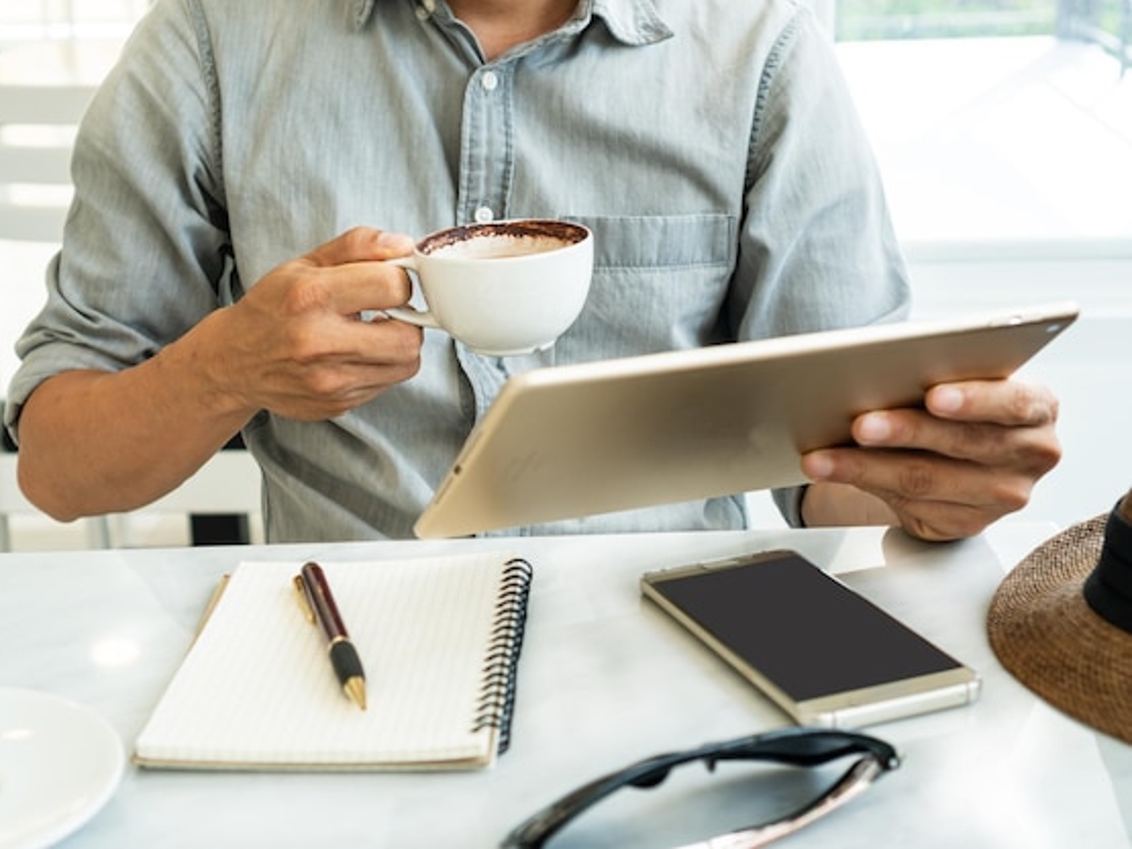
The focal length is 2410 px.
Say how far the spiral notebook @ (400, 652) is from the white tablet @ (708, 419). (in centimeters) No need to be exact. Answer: About 16 cm
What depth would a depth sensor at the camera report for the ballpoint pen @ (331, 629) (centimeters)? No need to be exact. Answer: About 101 cm
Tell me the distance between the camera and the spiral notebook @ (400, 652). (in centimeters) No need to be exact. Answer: About 100 cm
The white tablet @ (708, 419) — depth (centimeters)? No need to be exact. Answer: About 99 cm
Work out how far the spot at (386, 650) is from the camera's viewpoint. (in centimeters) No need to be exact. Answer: About 101 cm
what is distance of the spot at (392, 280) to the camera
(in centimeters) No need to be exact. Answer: About 103 cm
